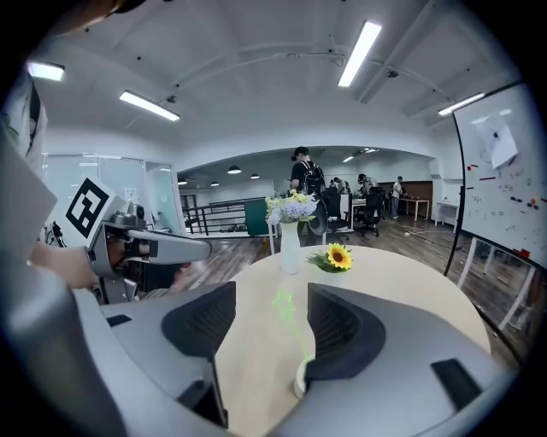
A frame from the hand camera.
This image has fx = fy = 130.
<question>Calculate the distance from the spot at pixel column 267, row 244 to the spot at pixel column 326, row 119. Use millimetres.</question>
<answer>approx 3140 millimetres</answer>
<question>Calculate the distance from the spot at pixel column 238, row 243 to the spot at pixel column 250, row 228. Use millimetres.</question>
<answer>approx 488 millimetres</answer>
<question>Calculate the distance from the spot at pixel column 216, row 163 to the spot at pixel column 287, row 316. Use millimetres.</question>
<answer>approx 3504 millimetres</answer>
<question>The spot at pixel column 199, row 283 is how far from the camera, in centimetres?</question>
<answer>Approximately 162.3 centimetres.</answer>
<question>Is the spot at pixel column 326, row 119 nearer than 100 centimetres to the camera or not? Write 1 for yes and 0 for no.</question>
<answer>0</answer>
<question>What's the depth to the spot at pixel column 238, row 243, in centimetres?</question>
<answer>Somewhere near 307.2 centimetres.</answer>
